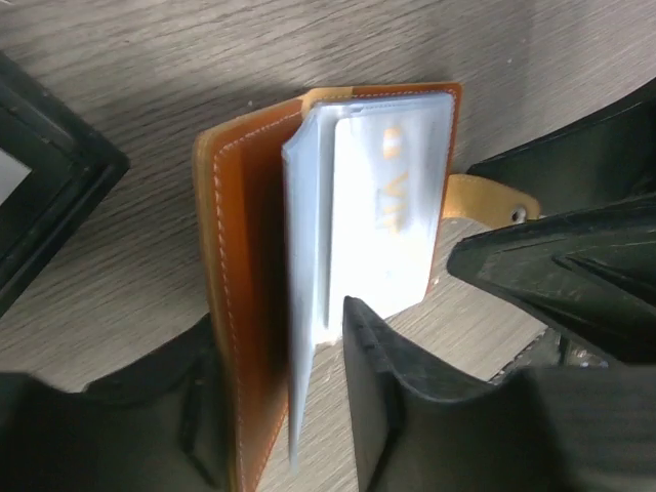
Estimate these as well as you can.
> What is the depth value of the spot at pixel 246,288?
9.4 cm
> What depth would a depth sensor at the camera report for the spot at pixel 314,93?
15.0 cm
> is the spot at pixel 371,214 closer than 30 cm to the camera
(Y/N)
Y
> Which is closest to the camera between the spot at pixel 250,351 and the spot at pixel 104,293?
the spot at pixel 250,351
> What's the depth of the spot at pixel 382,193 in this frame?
17.0 cm
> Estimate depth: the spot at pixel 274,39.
13.5 cm
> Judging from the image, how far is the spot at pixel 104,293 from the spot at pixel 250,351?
5.9 cm
